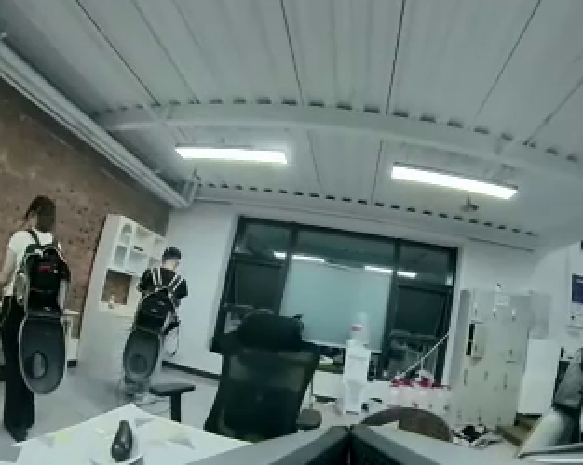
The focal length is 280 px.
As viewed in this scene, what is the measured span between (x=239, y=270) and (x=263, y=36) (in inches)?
133.93

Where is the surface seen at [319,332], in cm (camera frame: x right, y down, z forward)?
(39.4, 149.0, 402.1)

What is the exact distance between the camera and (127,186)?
148.21 inches

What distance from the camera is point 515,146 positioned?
2.07m

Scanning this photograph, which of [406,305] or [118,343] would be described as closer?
[118,343]

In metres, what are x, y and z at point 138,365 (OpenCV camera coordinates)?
(-1.454, 1.153, 2.317)

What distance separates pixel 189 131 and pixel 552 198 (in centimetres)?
431.6

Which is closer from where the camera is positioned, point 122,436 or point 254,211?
point 122,436

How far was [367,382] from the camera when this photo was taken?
3390 millimetres

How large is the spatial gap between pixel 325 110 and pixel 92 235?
9.899ft

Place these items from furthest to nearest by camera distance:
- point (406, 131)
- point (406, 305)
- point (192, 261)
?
point (192, 261), point (406, 305), point (406, 131)

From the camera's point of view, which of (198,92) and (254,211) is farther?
(254,211)

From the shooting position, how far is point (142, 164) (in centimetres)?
346.7

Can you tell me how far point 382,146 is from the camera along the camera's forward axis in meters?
2.83

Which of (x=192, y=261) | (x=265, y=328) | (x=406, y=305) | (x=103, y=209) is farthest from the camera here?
(x=192, y=261)

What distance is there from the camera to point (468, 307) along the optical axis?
312.3 centimetres

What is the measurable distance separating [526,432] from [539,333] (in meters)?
1.53

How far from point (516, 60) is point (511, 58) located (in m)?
0.04

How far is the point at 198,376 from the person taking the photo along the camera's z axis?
12.505 feet

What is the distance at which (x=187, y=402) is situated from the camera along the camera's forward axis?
2.78 metres

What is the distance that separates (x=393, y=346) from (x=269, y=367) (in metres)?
3.09

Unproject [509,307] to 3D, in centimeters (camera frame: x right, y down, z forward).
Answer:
(289.9, 91.6, 295.9)

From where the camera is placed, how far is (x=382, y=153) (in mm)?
2932
